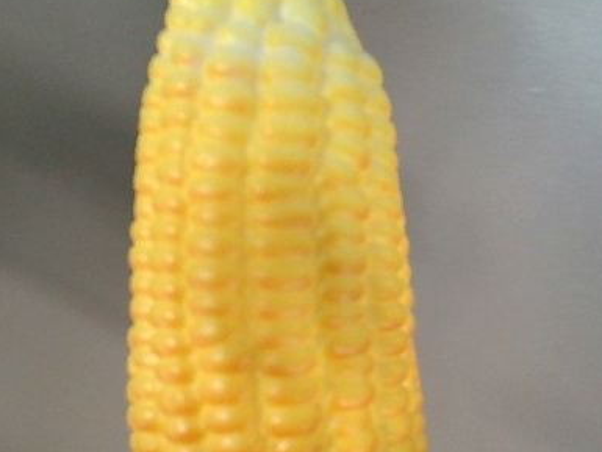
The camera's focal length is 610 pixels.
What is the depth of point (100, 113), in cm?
30.0
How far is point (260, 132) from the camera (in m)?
0.09
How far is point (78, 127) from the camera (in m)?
0.30
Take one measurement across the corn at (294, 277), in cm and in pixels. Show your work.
Physical span ~ 4.6 cm
Edges: (132, 288), (409, 270)
Apparent span = sqrt((409 - 132)**2 + (288 - 270)**2) = 278 px
